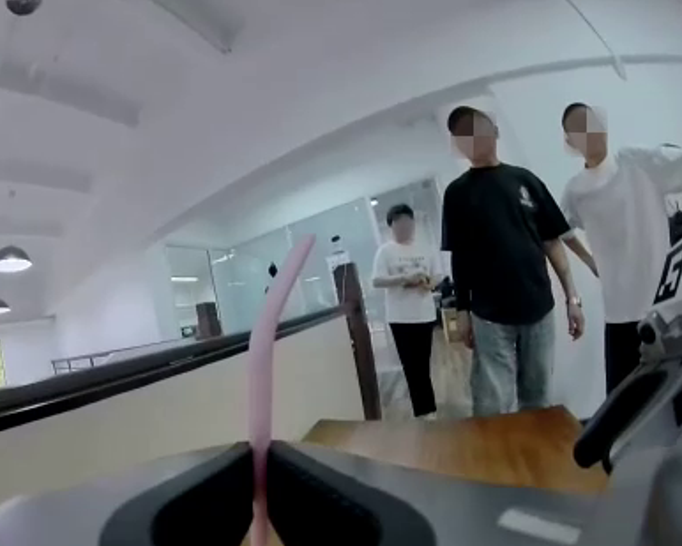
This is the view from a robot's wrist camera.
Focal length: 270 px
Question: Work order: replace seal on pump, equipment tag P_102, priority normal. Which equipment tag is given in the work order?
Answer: P_102

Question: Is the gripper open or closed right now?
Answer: The gripper is closed, with its dark fingers pinching a thin pink object.

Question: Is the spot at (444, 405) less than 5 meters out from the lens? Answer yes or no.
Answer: Yes

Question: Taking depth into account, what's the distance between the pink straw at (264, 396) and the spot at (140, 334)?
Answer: distance from the pink straw at (264, 396) to the spot at (140, 334) is roughly 3.73 meters

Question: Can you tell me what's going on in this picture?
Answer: A gripper holds up a thin pink strip-like object in a bright white indoor space while three people stand beyond a wooden surface.

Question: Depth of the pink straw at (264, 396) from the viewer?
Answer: From where the picture was taken, the pink straw at (264, 396) is about 0.09 meters away.

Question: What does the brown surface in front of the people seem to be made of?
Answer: Wood, by the look of it.

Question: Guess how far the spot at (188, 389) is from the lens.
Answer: The estimated depth of the spot at (188, 389) from the camera is 0.33 meters.

